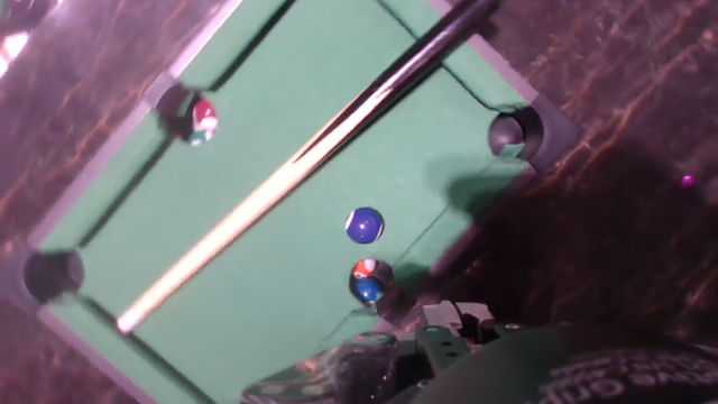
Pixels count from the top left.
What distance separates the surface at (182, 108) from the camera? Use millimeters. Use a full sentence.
The surface at (182, 108) appears at a camera distance of 365 millimetres.

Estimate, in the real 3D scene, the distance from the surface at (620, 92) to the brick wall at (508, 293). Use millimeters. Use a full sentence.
I'd need a view that shows the brick wall, and this one doesn't.

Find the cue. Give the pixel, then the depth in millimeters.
(303, 157), 334 millimetres

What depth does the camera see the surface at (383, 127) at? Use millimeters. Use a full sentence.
From where the picture was taken, the surface at (383, 127) is about 358 millimetres away.

